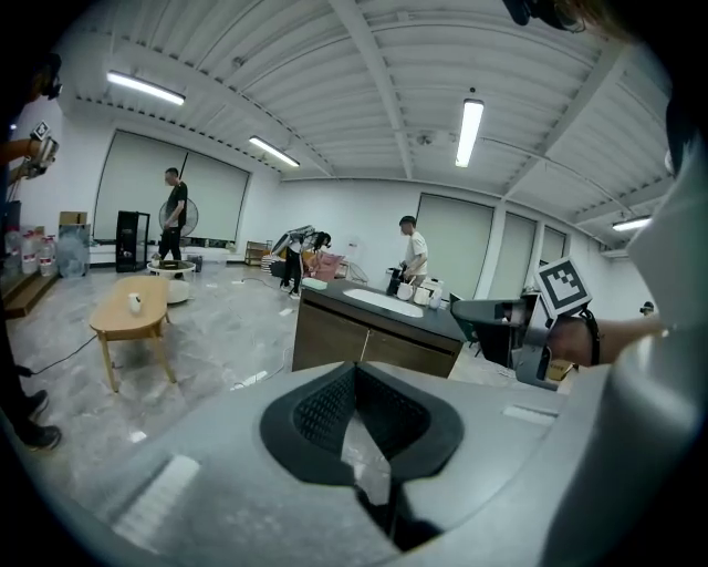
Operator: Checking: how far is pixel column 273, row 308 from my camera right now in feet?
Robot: 7.1 feet.
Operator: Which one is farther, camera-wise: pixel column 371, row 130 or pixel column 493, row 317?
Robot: Pixel column 371, row 130.
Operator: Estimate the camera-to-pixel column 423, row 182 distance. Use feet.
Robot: 9.7 feet.
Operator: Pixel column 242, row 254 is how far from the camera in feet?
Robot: 13.7 feet.
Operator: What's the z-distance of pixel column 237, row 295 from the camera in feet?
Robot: 7.2 feet.
